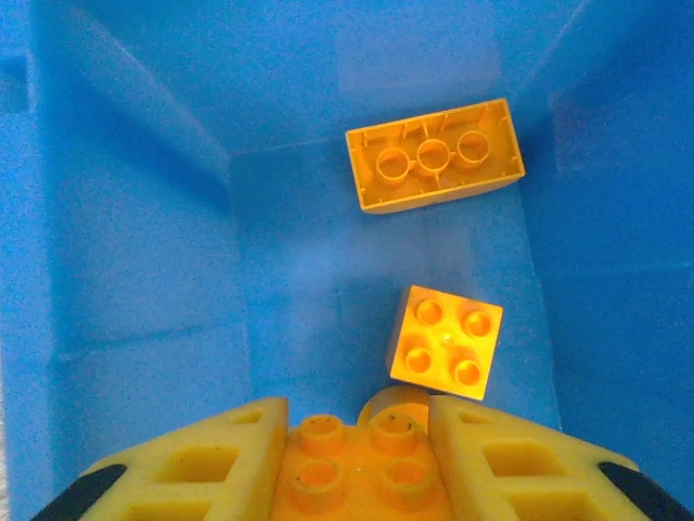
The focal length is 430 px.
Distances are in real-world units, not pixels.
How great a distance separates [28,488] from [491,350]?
4.88 inches

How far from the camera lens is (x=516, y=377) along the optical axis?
17.8cm

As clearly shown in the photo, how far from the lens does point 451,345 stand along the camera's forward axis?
0.467 ft

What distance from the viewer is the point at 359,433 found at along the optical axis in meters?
0.086

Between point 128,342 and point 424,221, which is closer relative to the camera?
point 128,342

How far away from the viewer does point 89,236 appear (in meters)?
0.090

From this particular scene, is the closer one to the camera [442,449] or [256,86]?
[442,449]

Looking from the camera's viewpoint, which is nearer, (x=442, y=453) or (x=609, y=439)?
(x=442, y=453)

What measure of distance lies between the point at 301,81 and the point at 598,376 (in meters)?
0.140

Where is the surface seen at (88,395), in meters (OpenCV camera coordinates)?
(-0.052, 0.026, 0.083)

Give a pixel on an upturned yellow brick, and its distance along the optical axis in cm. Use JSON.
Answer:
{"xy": [434, 155], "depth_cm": 17.0}

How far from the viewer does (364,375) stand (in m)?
0.180

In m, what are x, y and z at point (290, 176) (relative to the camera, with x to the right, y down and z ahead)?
(-0.027, -0.037, 0.188)

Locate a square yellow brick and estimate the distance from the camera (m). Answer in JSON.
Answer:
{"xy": [447, 343], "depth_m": 0.143}

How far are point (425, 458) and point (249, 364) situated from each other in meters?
0.116

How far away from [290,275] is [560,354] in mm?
116

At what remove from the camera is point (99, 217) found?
0.094 metres

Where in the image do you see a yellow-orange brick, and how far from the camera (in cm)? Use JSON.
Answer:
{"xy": [352, 478], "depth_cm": 7.5}

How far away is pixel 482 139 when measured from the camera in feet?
0.544

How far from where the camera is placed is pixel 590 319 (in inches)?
5.69
